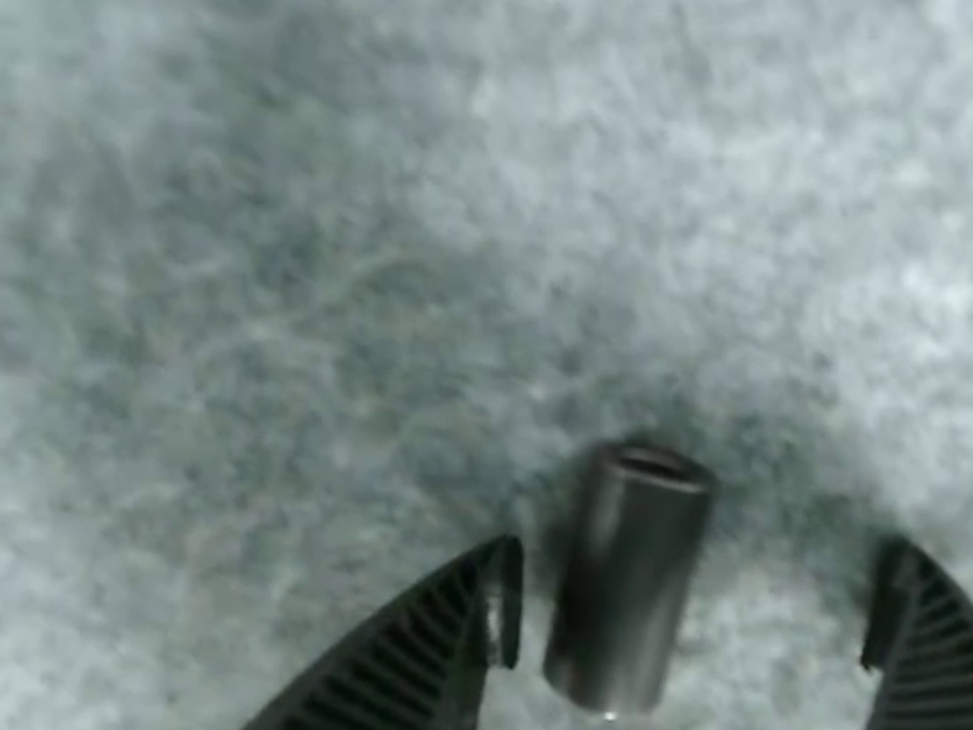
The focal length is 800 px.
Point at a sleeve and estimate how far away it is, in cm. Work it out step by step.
Location: (627, 582)
Edge pixels: (566, 562), (687, 595)
Apparent size = √((687 - 566)² + (595 - 562)²) = 125 px
Actual size ≈ 1.9 cm
Distance = focal length × actual size / apparent size = 800 × 1.9 / 125 = 12.2 cm
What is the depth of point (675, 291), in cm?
12.2
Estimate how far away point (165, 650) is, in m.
0.145
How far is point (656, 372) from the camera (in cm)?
12.5
